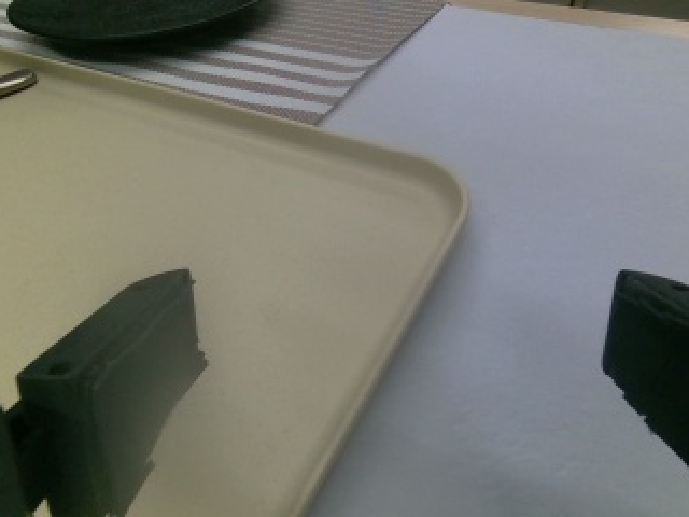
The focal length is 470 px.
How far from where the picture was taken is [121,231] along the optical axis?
0.672 ft

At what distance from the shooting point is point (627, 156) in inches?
9.03

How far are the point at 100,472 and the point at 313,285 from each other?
12.3cm

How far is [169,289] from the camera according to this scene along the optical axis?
8.0cm

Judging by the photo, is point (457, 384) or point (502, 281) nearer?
point (457, 384)

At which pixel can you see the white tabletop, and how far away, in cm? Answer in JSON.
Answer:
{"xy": [601, 173], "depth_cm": 22.1}

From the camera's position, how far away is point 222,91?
286 millimetres

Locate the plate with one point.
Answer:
(117, 16)

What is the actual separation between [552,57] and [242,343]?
10.79 inches

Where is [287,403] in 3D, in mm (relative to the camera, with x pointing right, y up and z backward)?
(-18, -47, -151)

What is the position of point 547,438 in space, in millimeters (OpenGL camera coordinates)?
(62, -55, -140)

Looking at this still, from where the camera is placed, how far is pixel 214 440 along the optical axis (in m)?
0.145

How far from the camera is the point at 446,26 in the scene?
13.45 inches

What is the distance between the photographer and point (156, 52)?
332 mm

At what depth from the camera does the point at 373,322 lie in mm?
169

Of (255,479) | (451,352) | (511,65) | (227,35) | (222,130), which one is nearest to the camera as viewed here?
(255,479)

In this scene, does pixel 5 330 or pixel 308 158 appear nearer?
pixel 5 330

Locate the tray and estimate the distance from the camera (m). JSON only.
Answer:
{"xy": [225, 270], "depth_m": 0.188}

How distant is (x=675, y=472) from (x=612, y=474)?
0.058 feet

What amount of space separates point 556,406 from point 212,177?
17.5cm
